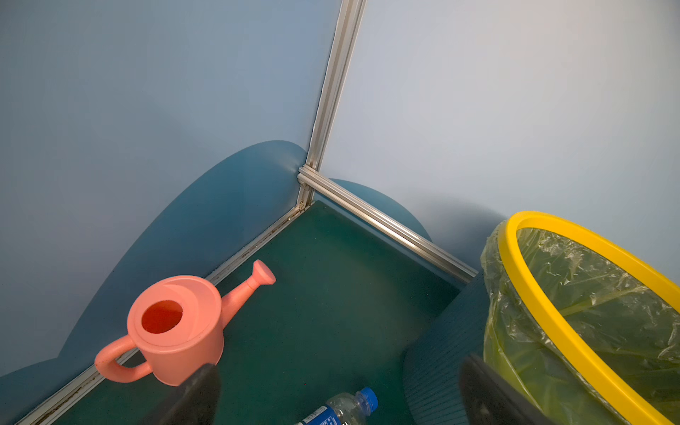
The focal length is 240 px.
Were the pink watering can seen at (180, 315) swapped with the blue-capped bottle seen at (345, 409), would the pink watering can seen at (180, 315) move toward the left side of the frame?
no
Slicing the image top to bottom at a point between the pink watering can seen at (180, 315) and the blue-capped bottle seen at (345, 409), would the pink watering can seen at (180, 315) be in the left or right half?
left
